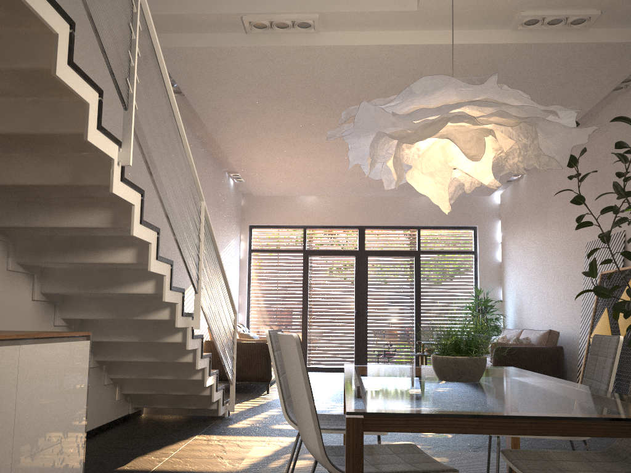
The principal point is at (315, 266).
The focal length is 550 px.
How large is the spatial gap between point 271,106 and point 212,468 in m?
4.16

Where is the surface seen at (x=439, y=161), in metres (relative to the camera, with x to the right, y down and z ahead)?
(0.52, -0.44, 2.30)

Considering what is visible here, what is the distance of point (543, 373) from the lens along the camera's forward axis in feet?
23.4

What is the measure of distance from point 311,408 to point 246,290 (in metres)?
9.16

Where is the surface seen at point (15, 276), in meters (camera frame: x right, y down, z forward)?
(-1.88, 0.06, 3.41)

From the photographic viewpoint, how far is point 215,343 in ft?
15.7

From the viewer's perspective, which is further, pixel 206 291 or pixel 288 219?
pixel 288 219

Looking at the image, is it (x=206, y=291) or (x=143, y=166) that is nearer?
(x=206, y=291)

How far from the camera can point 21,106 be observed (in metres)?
2.54

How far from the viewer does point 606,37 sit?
4.74 meters

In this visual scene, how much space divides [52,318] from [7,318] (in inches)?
20.5

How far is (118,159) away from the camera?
2782 millimetres

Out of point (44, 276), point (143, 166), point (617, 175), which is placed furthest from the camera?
point (143, 166)

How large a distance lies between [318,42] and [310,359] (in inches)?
278

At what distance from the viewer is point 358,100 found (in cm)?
604

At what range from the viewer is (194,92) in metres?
5.89

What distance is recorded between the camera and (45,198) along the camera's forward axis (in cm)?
310

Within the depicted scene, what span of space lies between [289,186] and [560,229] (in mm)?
4607

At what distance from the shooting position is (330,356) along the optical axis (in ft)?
35.4

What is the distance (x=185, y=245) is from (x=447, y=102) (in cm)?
221

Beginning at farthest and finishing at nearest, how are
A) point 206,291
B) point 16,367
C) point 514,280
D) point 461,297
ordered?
point 461,297 > point 514,280 > point 206,291 > point 16,367

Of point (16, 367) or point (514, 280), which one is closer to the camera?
point (16, 367)

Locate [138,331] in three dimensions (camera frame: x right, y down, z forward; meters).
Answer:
(-1.36, 0.50, 4.19)
